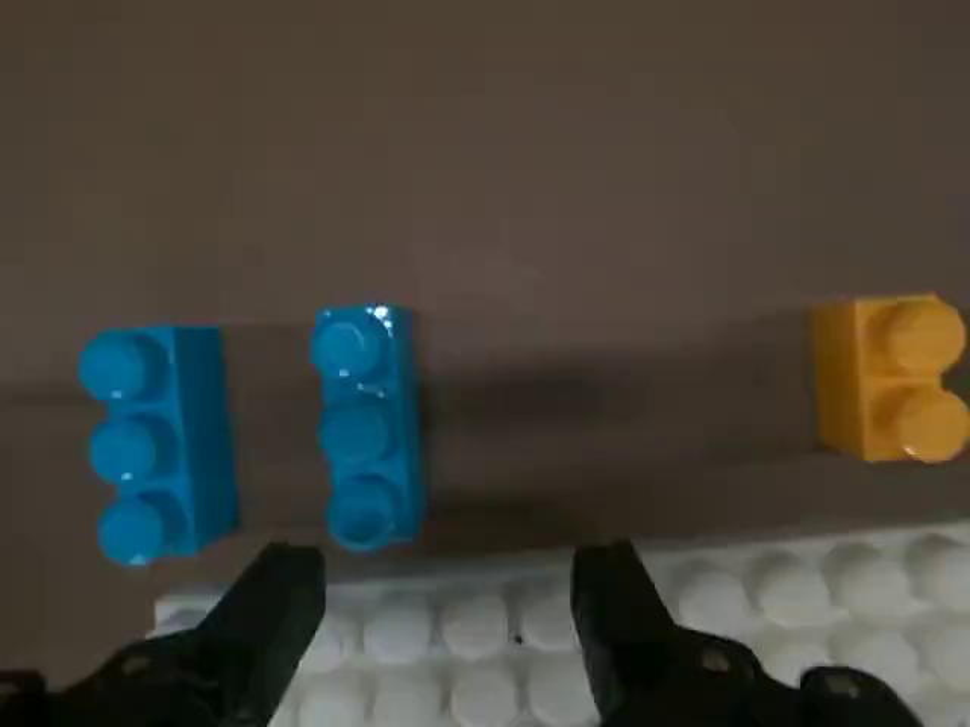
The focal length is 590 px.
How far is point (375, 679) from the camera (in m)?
0.243
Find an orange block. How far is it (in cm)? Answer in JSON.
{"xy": [891, 376], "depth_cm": 21.7}
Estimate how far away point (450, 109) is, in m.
0.260
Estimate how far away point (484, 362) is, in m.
0.265
